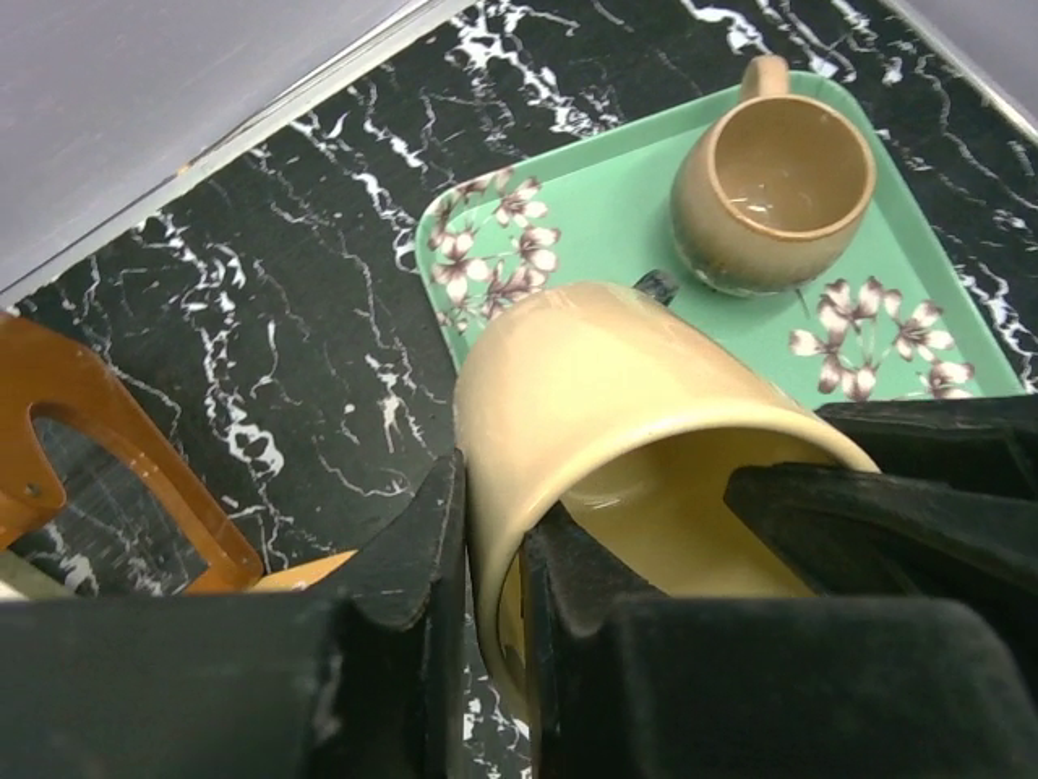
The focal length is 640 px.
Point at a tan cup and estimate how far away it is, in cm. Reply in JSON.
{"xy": [772, 187], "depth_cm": 38.5}
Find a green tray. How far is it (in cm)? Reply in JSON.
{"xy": [578, 211], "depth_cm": 41.8}
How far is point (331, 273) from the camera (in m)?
0.417
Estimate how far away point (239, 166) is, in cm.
43.6
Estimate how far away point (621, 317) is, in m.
0.149
